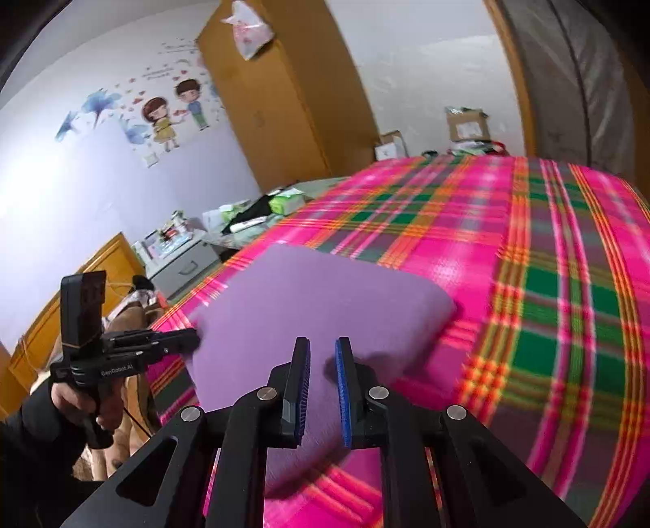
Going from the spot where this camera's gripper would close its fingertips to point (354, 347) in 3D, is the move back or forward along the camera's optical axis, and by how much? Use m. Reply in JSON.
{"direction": "forward", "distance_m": 0.029}

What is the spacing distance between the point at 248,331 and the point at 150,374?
189mm

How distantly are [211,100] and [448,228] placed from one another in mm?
1968

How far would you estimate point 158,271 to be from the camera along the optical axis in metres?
1.101

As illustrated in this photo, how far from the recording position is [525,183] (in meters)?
0.309

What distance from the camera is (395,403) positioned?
72mm

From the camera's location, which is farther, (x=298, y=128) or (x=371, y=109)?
(x=371, y=109)

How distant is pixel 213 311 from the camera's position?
26.0 cm

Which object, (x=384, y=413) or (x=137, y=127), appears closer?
(x=384, y=413)

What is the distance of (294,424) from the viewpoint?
0.070 metres

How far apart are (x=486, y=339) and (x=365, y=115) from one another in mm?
1627

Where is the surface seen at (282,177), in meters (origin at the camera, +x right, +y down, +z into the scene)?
(-0.284, -0.686, 1.586)

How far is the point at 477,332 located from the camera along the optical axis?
0.536ft

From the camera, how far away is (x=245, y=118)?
1.392 metres

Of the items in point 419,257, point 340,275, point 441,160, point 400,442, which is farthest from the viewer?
point 441,160

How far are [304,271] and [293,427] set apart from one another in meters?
0.185

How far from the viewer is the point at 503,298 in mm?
175

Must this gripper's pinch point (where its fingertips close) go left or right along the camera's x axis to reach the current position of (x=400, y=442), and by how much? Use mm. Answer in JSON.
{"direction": "right", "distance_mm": 20}

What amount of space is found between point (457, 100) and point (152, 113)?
6.329 feet

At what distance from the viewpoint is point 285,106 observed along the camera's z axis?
111.7cm

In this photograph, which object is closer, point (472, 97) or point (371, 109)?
point (472, 97)

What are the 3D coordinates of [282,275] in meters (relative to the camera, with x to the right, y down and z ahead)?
(-0.043, -0.003, 0.253)

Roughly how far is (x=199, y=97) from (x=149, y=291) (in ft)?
4.680

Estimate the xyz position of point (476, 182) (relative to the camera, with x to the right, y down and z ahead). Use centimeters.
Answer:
(27.2, -17.2, 36.5)

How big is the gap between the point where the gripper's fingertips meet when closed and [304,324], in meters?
0.062

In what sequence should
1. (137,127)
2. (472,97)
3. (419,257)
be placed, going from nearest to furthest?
(419,257), (472,97), (137,127)

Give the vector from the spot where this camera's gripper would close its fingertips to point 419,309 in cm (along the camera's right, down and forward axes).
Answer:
(6.5, -1.5, 3.6)
